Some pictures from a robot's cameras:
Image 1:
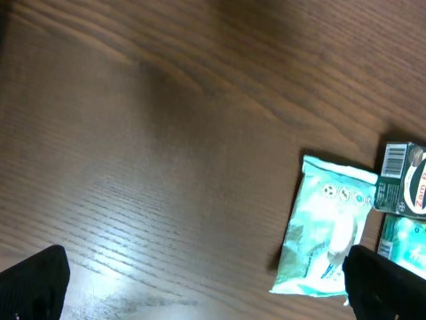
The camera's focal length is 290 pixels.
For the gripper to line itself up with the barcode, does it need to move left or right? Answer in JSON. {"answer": "right"}
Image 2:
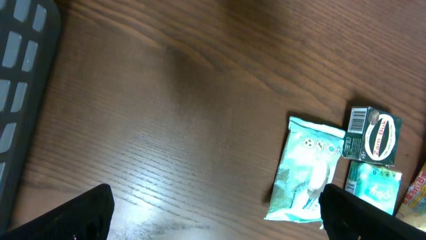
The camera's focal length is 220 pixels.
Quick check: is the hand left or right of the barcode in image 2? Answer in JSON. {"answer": "left"}
